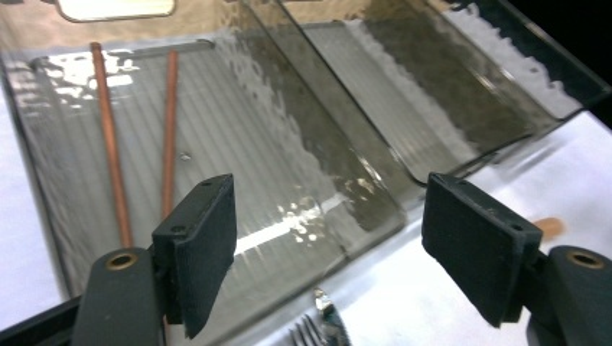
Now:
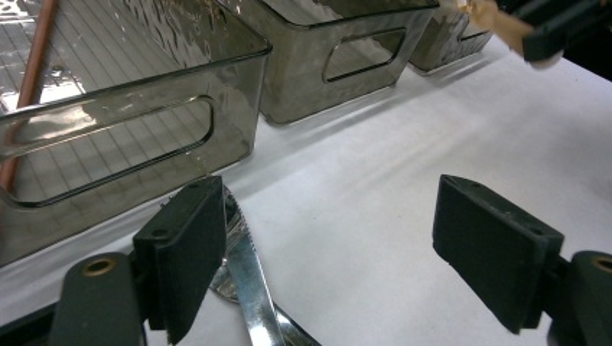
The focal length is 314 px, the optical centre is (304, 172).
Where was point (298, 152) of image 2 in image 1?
[384, 259]
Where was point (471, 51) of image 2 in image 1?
[539, 139]
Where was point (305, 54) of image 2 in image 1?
[416, 195]
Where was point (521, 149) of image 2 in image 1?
hidden
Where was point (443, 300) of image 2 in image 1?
out of view
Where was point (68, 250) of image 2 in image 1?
out of view
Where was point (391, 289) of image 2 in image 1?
out of view
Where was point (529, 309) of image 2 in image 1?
on the gripper
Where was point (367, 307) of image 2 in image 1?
out of view
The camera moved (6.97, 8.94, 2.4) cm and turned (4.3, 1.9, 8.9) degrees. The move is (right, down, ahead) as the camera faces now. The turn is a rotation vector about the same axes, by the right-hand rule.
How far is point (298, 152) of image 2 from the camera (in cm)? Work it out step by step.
In image 1: (384, 259)
Lens distortion: small
Without the rotation = (384, 259) rotated by (-4.3, -1.9, -8.9) degrees = (389, 271)
Shift in y = 271 − 152 = 119 px
Pixels from centre = 271 − 172 = 99 px
Depth = (focal length × move down − pixels from centre × move ahead) ÷ shift = (314 × 8.94 − 99 × 2.4) ÷ 119 = (2807.16 − 237.6) ÷ 119 = 2569.56 ÷ 119 = 21.6 cm
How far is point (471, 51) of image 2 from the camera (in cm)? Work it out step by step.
In image 1: (539, 139)
Lens distortion: small
Without the rotation = (539, 139) rotated by (-4.3, -1.9, -8.9) degrees = (515, 129)
Shift in y = 129 − 51 = 78 px
Pixels from centre = 129 − 172 = -43 px
Depth = (focal length × move down − pixels from centre × move ahead) ÷ shift = (314 × 8.94 − (-43) × 2.4) ÷ 78 = (2807.16 − (-103.2)) ÷ 78 = 2910.36 ÷ 78 = 37.3 cm
